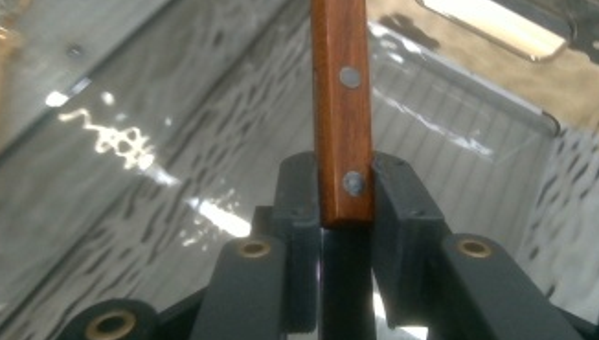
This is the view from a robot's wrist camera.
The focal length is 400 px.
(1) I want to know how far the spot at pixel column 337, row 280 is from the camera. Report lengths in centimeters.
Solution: 9.1 cm.
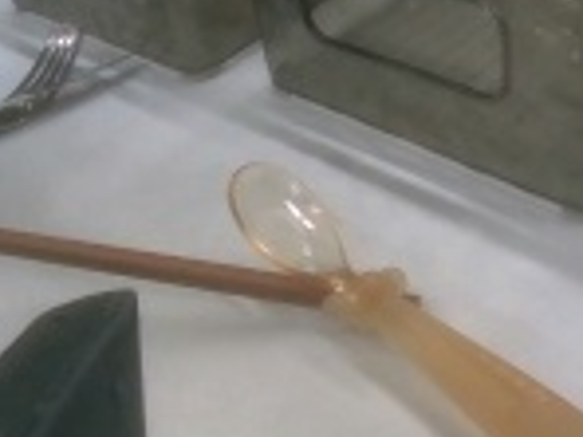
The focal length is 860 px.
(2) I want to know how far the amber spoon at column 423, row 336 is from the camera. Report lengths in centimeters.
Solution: 22.8 cm.
